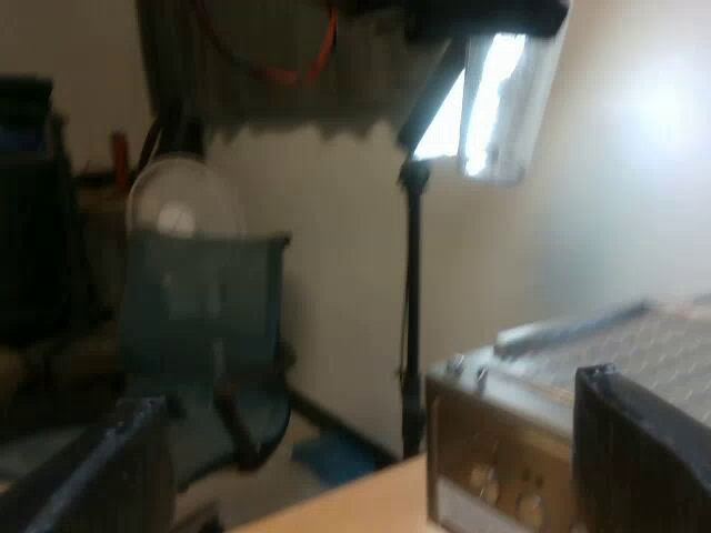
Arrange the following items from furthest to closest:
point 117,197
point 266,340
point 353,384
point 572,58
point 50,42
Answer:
point 50,42, point 117,197, point 353,384, point 266,340, point 572,58

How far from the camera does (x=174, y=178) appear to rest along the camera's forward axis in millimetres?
1778

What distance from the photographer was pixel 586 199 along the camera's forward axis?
137.0cm

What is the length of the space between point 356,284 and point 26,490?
201.6 centimetres

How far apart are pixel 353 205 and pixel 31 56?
1.632 m

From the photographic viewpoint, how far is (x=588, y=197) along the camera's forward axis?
1.364 m

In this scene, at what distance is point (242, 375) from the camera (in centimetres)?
150.1

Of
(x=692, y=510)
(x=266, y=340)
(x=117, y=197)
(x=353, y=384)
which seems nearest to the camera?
(x=692, y=510)

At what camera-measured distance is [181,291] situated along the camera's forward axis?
166.1 cm

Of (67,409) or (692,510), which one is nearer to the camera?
(692,510)

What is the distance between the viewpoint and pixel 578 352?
0.415 m

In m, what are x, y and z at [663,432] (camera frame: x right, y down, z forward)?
(0.037, 0.019, 0.085)

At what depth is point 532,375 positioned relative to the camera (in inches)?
14.76

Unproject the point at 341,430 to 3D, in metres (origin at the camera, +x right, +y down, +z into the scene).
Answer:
(-0.081, 0.515, 2.309)

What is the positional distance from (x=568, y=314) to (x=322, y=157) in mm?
1004

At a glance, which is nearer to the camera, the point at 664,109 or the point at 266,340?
the point at 664,109

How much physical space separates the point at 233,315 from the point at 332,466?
35.71 inches

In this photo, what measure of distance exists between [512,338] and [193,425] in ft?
4.535

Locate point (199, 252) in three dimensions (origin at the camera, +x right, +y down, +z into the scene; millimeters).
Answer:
(-396, -63, 1622)

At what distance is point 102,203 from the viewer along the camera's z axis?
2.353 metres

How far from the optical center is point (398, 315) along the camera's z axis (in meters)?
1.946

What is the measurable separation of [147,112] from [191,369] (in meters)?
1.680

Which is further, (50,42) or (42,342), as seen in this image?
(50,42)
